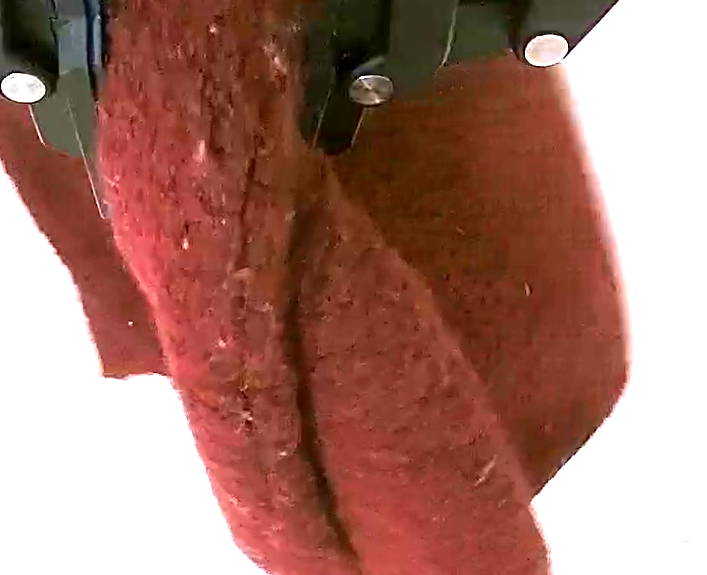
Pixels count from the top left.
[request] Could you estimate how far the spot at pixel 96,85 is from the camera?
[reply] 7.2 cm.
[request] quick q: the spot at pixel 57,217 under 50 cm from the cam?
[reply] Yep.
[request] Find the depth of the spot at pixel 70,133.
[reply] 8.0 cm.
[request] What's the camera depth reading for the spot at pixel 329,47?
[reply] 7.6 cm.
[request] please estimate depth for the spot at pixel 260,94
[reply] 7.1 cm.
